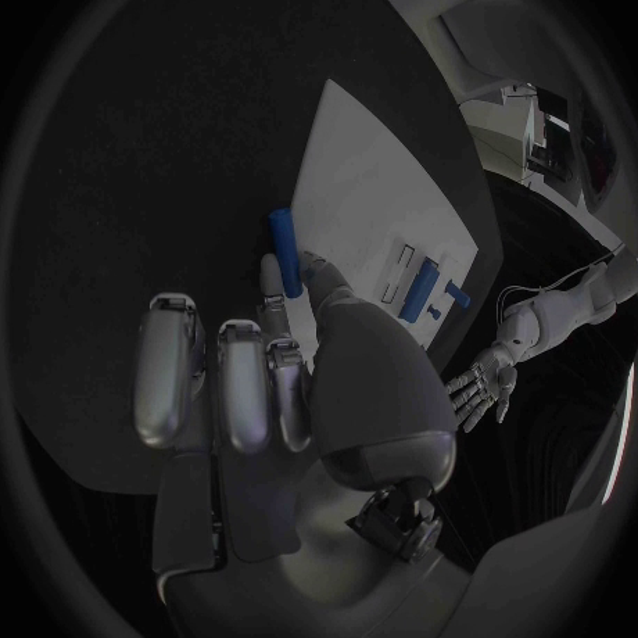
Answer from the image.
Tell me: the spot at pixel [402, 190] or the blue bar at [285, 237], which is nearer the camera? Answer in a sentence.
Looking at the spot at pixel [402, 190] and the blue bar at [285, 237], what sits nearer the lens is the blue bar at [285, 237].
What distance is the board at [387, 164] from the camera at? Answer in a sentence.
In this image, the depth of the board at [387, 164] is roughly 5.0 inches.
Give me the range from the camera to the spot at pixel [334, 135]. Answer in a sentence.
In camera coordinates, the spot at pixel [334, 135] has a depth of 3.9 inches.
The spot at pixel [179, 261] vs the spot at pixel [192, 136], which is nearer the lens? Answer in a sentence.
Measured from the camera, the closer of the spot at pixel [179, 261] and the spot at pixel [192, 136] is the spot at pixel [192, 136].
